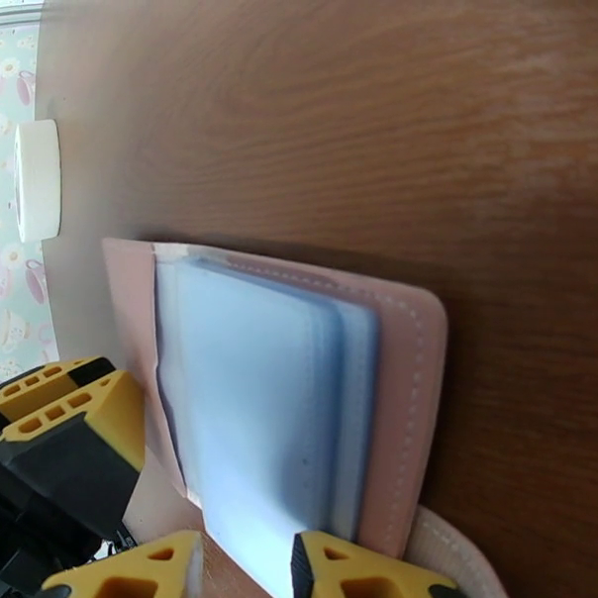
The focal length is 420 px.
In this picture, the white tape roll at column 37, row 149 is left of the gripper or right?

Left

How far forward along the approach axis does the white tape roll at column 37, row 149 sit relative to the gripper's fingertips?

26.0 cm

